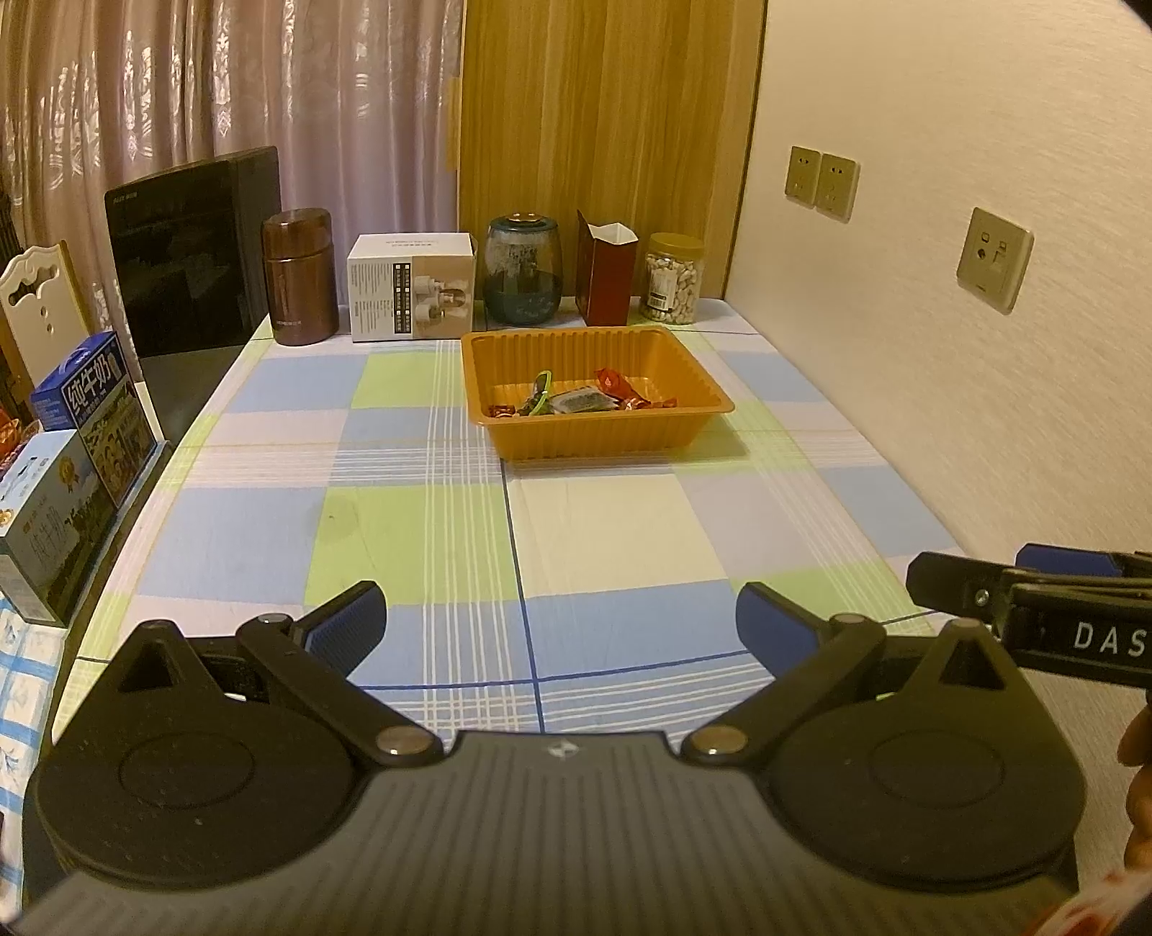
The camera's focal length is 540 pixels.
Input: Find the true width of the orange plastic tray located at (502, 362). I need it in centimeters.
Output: approximately 27.3 cm
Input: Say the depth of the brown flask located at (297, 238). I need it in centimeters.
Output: approximately 65.3 cm
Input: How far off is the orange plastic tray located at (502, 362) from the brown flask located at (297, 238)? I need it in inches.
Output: approximately 14.0 in
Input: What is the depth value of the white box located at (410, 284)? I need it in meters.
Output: approximately 0.718 m
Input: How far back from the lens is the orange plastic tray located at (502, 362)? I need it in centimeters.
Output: approximately 66.7 cm
